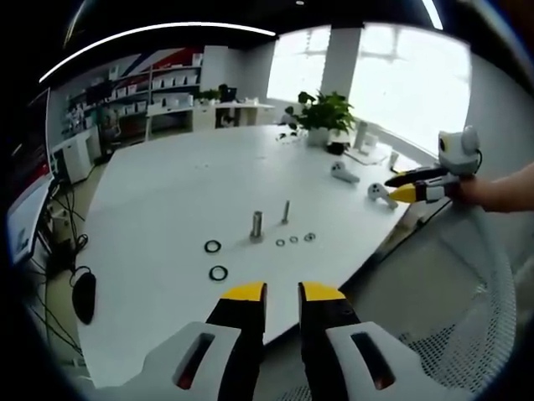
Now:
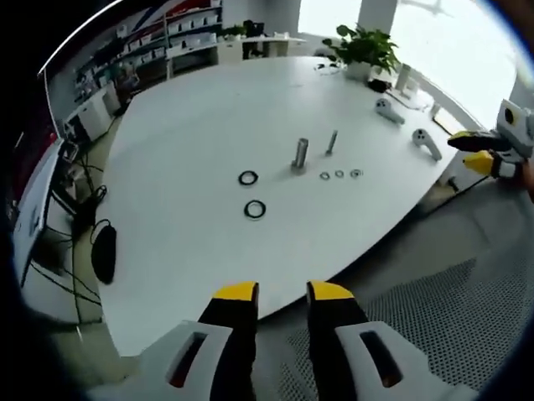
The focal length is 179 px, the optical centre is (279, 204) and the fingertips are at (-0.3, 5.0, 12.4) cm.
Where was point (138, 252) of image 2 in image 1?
[115, 301]
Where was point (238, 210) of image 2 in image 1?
[203, 274]
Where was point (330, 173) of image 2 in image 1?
[285, 239]
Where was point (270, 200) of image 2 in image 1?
[231, 266]
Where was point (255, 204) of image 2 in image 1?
[218, 269]
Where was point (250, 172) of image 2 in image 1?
[214, 241]
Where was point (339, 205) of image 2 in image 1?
[293, 267]
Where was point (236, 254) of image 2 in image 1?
[202, 311]
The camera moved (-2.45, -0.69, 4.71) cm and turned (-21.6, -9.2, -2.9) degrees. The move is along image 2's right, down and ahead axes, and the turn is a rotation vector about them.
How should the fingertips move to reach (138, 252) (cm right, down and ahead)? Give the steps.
Same point in image 1: (115, 301)
Lens distortion: too large to triangulate
Depth by eye ≈ 23.2 cm
Right of the camera ≈ -24.7 cm
Down from the camera ≈ 8.5 cm
Offset = (right, down, depth) − fingertips = (-24.7, 8.5, 23.2) − (-0.3, 5.0, 12.4) = (-24.4, 3.5, 10.8) cm
Between the fingers? no
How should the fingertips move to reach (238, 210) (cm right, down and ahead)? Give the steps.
Same point in image 1: (203, 274)
Lens distortion: too large to triangulate
Depth by eye ≈ 28.8 cm
Right of the camera = (x − centre x) × depth ÷ focal length = (238 − 279) × 28.8 ÷ 179 = -6.6 cm
Down from the camera = (y − centre y) × depth ÷ focal length = (210 − 204) × 28.8 ÷ 179 = 1.0 cm
Offset = (right, down, depth) − fingertips = (-6.6, 1.0, 28.8) − (-0.3, 5.0, 12.4) = (-6.3, -4.0, 16.4) cm
Between the fingers? no
